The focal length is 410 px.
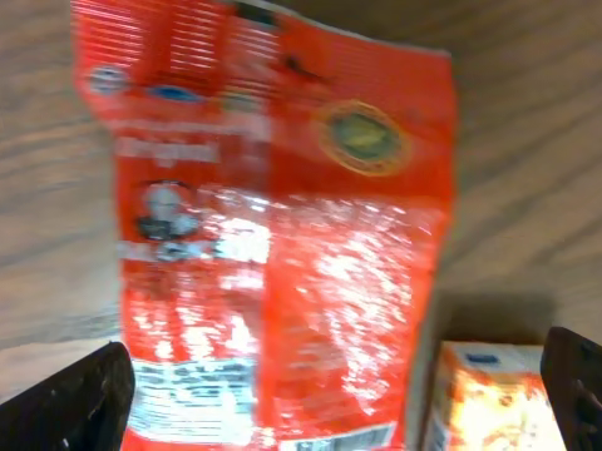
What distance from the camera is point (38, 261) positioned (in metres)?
0.151

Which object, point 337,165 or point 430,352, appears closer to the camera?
point 337,165

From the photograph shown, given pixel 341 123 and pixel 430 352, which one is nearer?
pixel 341 123

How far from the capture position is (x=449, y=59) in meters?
0.141

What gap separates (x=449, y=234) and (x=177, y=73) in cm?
11.1

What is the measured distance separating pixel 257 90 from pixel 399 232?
57 millimetres

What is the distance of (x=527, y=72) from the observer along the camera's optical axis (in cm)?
14.4

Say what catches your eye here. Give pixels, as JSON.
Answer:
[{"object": "glossy red snack packet", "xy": [269, 226]}]

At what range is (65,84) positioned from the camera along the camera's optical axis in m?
0.138

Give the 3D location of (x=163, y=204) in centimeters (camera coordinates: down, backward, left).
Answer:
(-0.5, -10.9, 3.6)

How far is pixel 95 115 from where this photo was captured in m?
0.140

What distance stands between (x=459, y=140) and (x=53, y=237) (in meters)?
0.151

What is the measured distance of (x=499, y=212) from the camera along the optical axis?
0.155m

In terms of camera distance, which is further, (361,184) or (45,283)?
(45,283)

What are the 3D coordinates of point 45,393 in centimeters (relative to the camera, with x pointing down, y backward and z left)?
(2.7, -6.8, 4.1)

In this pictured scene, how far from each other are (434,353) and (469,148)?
8.5 centimetres

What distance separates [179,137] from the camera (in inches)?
4.29

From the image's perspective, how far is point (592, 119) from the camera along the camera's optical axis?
14.9 cm
